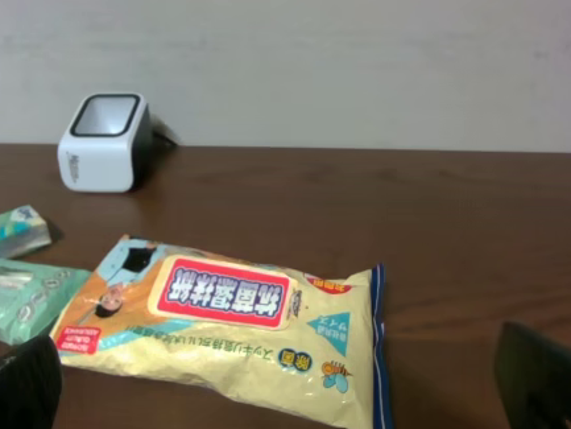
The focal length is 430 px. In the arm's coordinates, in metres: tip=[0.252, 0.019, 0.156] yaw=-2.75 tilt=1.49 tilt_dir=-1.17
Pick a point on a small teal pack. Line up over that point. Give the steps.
Small teal pack: pixel (1, 300)
Going straight down, the gripper lands: below the picture
Offset right in the picture ≈ -0.196 m
Offset up in the picture ≈ 0.167 m
Picture right, in the arm's axes = (cos(yaw), sin(yaw)) = (cos(-2.75), sin(-2.75)) = (-0.924, -0.382)
Picture up, in the arm's axes = (-sin(yaw), cos(yaw)) = (0.382, -0.924)
Move = offset right × picture right + offset up × picture up = -0.196 × (-0.924, -0.382) + 0.167 × (0.382, -0.924) = (0.245, -0.079) m
Target = tip + move = (0.252, 0.019) + (0.245, -0.079) = (0.497, -0.060) m
Length of the move = √(0.245² + (-0.079)²) = 0.257 m
Already lined up (within 0.02 m)? 0.257 ≥ 0.02, so no
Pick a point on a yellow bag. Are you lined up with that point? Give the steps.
Yellow bag: pixel (183, 314)
Going straight down, the gripper lands: below the picture
Offset right in the picture ≈ -0.057 m
Offset up in the picture ≈ 0.139 m
Picture right, in the arm's axes = (cos(yaw), sin(yaw)) = (cos(-2.75), sin(-2.75)) = (-0.924, -0.382)
Picture up, in the arm's axes = (-sin(yaw), cos(yaw)) = (0.382, -0.924)
Move = offset right × picture right + offset up × picture up = -0.057 × (-0.924, -0.382) + 0.139 × (0.382, -0.924) = (0.106, -0.107) m
Target = tip + move = (0.252, 0.019) + (0.106, -0.107) = (0.358, -0.088) m
Length of the move = √(0.106² + (-0.107)²) = 0.151 m
Lined up (within 0.02 m)? 0.151 ≥ 0.02, so no
